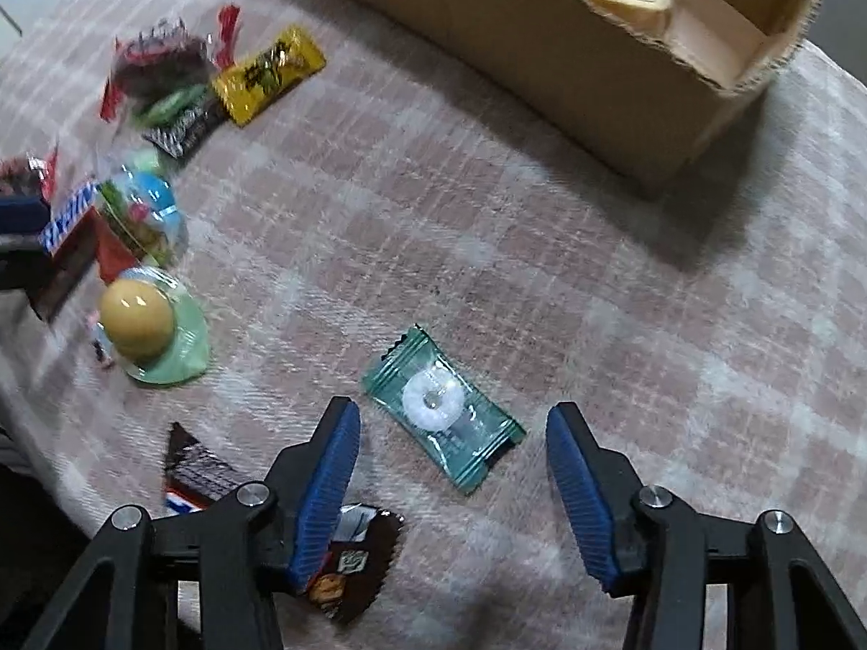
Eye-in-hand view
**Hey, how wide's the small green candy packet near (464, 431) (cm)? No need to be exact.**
Approximately 2 centimetres.

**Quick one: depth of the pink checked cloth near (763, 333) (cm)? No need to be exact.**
Around 13 centimetres.

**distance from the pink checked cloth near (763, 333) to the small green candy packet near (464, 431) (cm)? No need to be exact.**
Close to 11 centimetres.

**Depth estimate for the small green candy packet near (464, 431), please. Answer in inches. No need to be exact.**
I'd estimate 5 inches.

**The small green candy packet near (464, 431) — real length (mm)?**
My estimate is 45 millimetres.

